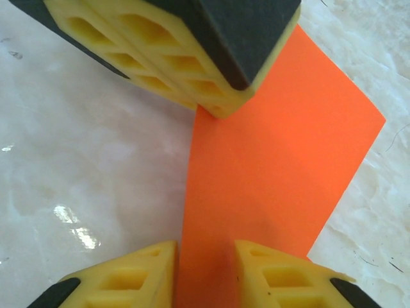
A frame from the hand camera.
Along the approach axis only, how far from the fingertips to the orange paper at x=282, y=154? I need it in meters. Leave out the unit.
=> 0.058
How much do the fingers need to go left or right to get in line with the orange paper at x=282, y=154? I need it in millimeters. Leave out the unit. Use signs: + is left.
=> -43
